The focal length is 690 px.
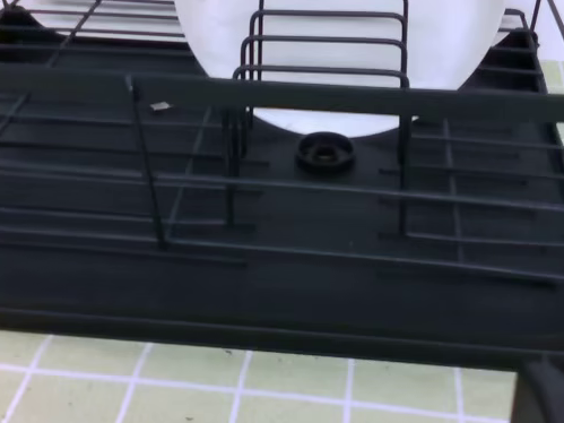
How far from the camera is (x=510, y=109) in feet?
0.877

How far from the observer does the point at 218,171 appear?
0.422 metres

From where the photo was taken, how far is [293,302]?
0.335 meters

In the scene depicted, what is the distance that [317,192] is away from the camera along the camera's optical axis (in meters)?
0.401

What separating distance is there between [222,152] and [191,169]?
2.6cm

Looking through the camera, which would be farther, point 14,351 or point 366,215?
point 366,215

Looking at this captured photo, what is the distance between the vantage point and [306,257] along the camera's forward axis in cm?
35.9

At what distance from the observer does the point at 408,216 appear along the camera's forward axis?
386 millimetres

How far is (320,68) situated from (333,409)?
219 mm

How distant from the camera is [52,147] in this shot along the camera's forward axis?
434 mm

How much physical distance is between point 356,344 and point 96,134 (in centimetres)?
23.1

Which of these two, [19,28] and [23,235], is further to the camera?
[19,28]

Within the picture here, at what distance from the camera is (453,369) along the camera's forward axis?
0.315 metres

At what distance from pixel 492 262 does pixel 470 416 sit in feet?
0.301

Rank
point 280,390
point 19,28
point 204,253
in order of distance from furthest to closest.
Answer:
point 19,28
point 204,253
point 280,390

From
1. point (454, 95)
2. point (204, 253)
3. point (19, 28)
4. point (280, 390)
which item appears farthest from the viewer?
point (19, 28)

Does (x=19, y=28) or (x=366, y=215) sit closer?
(x=366, y=215)

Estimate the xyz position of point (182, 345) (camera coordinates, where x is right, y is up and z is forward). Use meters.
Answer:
(-0.047, -0.064, 0.325)

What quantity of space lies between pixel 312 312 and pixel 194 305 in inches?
2.25

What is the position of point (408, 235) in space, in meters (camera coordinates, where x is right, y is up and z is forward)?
(0.069, -0.013, 0.373)

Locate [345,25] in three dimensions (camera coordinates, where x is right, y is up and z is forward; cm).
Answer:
(3.8, 11.2, 42.0)

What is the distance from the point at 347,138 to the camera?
43.1 cm

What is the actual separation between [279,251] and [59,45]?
0.294 metres
